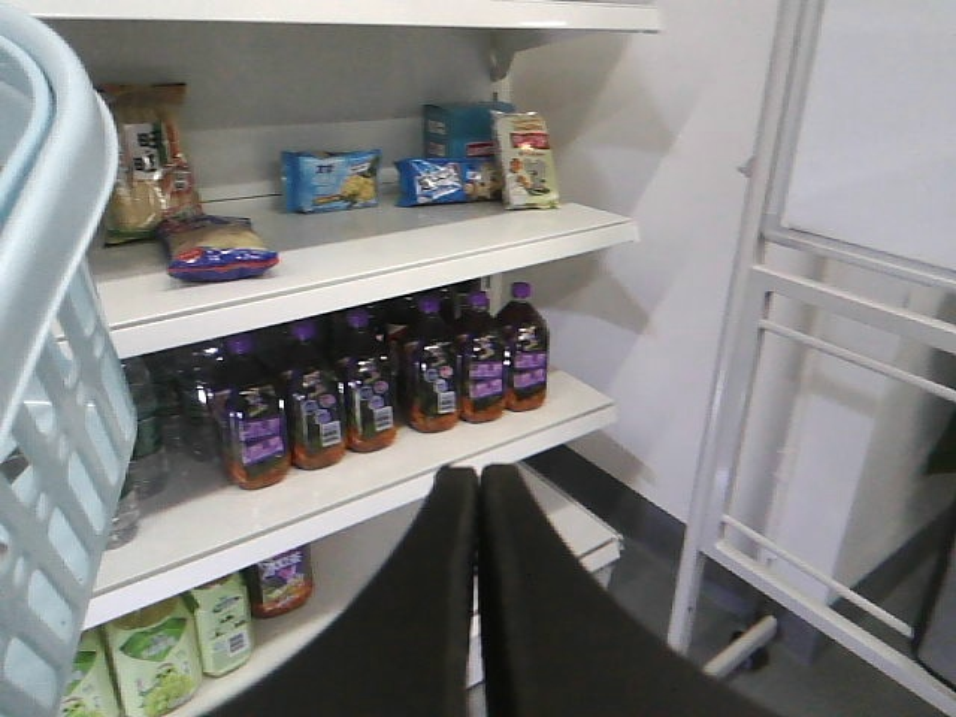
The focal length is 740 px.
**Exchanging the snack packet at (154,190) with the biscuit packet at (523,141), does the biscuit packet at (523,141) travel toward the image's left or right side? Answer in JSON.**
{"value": "left"}

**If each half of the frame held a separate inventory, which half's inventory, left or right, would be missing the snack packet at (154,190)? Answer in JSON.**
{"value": "right"}

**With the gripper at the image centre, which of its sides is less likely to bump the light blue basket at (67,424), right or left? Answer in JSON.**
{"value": "right"}

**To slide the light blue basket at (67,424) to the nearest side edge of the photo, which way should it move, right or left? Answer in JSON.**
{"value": "left"}

